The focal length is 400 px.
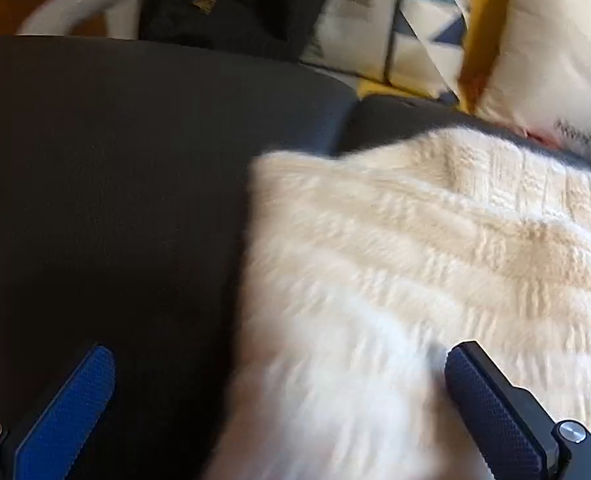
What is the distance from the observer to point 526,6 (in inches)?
19.27

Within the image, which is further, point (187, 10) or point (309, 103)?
point (187, 10)

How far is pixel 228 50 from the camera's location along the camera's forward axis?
499 mm

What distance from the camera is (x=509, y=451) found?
0.242 feet

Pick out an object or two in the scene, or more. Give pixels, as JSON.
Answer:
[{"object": "cream cable-knit sweater", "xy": [479, 265]}]

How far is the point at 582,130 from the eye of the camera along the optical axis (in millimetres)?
527

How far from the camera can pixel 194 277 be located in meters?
0.15

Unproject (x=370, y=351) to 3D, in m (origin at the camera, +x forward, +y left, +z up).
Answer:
(0.109, -0.021, -0.031)

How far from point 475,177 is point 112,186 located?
0.548 feet

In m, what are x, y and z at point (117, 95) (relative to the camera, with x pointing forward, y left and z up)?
(0.229, 0.113, 0.093)

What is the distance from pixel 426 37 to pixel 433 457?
0.60 m

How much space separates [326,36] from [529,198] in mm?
519

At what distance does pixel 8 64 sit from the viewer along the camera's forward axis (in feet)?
0.87

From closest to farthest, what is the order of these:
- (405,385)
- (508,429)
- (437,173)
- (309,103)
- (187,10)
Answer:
(508,429) → (405,385) → (437,173) → (309,103) → (187,10)

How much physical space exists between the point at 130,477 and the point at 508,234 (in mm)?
163

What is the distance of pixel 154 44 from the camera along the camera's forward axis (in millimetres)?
284

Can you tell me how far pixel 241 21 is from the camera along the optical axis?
49.4cm

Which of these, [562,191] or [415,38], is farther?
[415,38]
